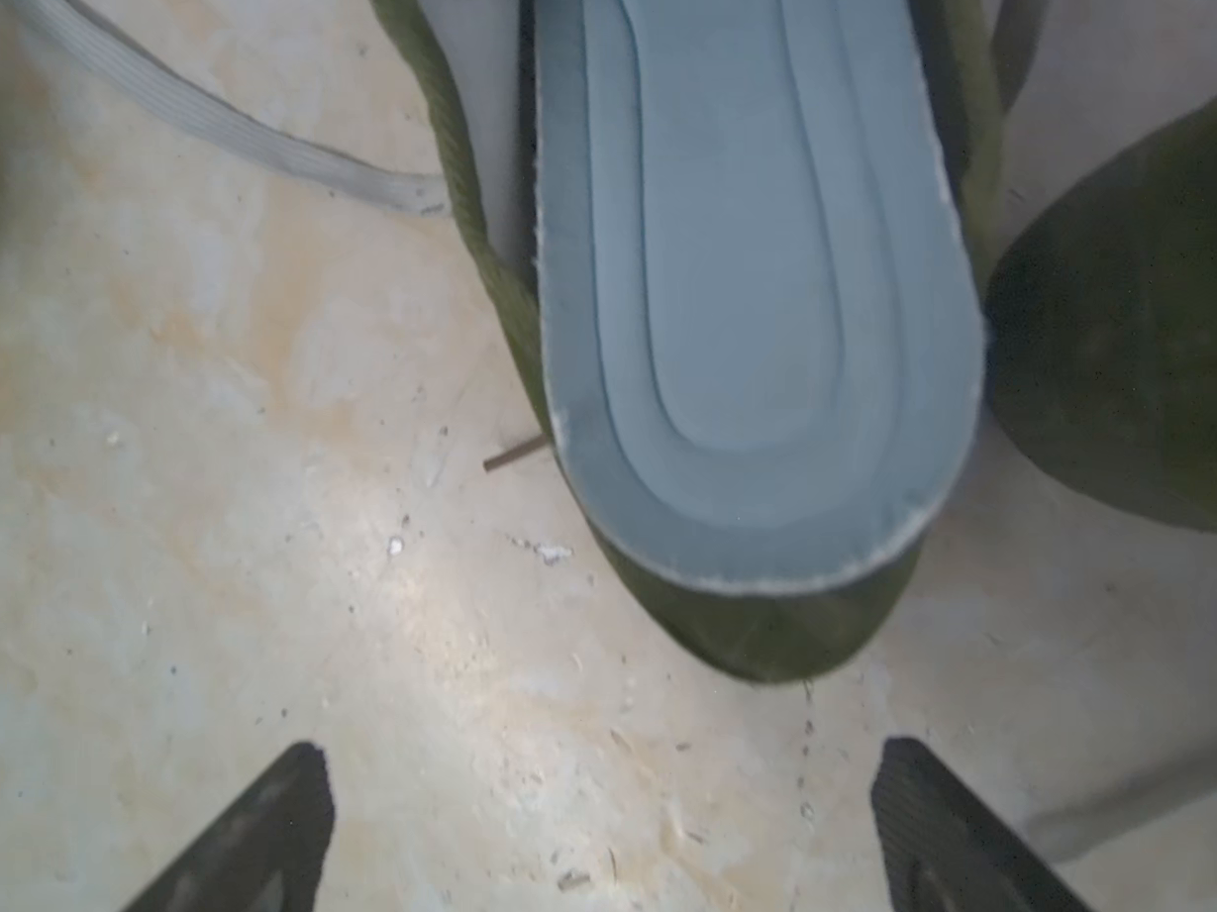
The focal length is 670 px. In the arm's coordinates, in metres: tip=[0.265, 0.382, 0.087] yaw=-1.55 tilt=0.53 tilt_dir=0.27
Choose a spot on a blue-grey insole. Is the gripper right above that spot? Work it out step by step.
Blue-grey insole: at (747, 208)
Where the gripper would land: (653, 600)
Gap right in the image: about 0.020 m
Gap up in the image: about 0.073 m
Image right, in the arm's axes = (cos(yaw), sin(yaw)) = (cos(-1.55), sin(-1.55)) = (0.021, -1.000)
Image up, in the arm's axes = (-sin(yaw), cos(yaw)) = (1.000, 0.021)
Move = gap right * image right + gap up * image up = 0.020 * (0.021, -1.000) + 0.073 * (1.000, 0.021) = (0.073, -0.018) m
New position = tip + move = (0.265, 0.382) + (0.073, -0.018) = (0.338, 0.364) m
Length of the move = sqrt(0.073^2 + (-0.018)^2) = 0.075 m
Lined up (within 0.02 m)? 0.075 >= 0.02, so no
